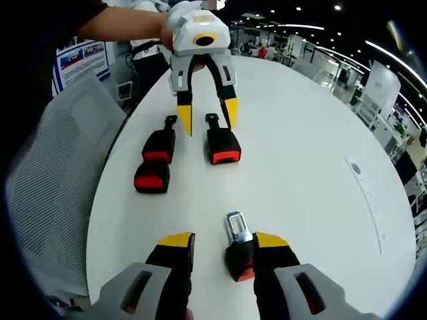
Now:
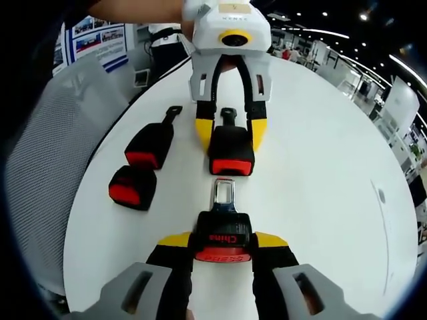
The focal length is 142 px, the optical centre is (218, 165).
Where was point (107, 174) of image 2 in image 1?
[124, 174]
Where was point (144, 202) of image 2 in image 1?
[164, 186]
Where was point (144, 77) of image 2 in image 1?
[127, 89]
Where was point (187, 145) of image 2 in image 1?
[187, 145]
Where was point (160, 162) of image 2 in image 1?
[170, 158]
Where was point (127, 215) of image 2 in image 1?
[149, 200]
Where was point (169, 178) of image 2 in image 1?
[178, 170]
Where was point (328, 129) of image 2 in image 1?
[299, 120]
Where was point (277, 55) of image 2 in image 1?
[253, 54]
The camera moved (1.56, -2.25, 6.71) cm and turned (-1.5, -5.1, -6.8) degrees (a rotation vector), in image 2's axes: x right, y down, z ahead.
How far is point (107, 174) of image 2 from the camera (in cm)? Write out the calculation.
Match in image 1: (124, 174)
Lens distortion: too large to triangulate
Estimated depth ≈ 16.5 cm
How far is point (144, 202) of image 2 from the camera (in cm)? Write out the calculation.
Match in image 1: (164, 186)
Lens distortion: too large to triangulate
Estimated depth ≈ 13.0 cm
